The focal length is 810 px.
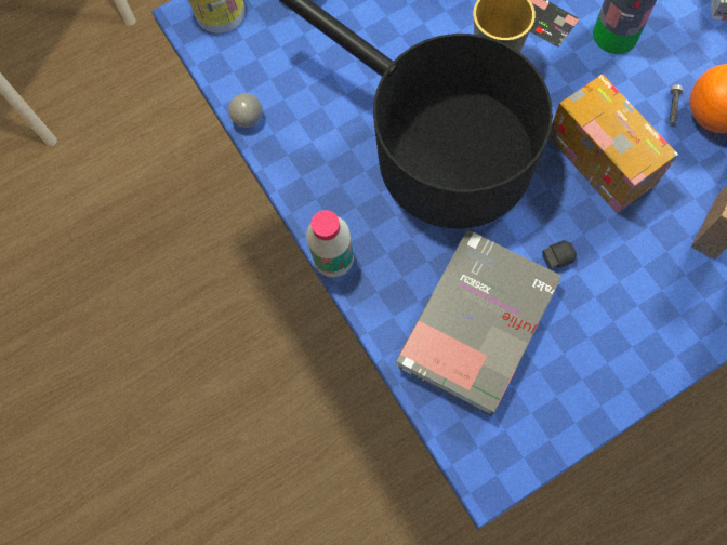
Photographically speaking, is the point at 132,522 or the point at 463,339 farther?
the point at 132,522

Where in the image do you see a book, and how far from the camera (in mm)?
[478,322], 907 mm

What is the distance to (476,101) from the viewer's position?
102.7 centimetres

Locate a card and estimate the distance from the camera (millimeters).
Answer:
(552,22), 1063 millimeters

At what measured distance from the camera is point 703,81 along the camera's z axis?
0.958 m

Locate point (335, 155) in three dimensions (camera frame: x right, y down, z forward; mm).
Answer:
(-34, -147, 1016)

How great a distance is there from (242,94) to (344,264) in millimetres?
255

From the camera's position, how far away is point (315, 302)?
6.079 ft

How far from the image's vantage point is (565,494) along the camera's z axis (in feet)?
5.552

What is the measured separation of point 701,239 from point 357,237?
404 millimetres

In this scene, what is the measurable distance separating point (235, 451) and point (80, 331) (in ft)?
1.490

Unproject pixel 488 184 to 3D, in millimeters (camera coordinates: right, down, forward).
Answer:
(154, -108, 989)

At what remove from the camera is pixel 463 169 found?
0.997 m

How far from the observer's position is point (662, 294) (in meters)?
0.939

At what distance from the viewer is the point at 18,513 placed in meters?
1.736

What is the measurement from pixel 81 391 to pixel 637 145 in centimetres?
136.0

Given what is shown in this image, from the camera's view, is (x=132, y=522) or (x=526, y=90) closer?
(x=526, y=90)

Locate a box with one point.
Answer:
(610, 143)

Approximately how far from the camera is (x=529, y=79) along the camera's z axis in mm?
933
